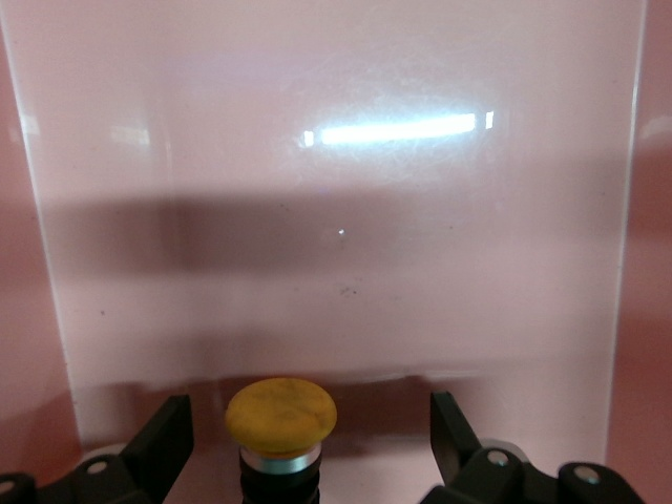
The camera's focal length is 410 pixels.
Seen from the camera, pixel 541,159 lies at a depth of 14 centimeters.
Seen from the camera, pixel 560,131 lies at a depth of 14 centimeters.
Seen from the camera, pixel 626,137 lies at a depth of 14 centimeters.
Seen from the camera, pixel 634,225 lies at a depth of 14 centimeters.
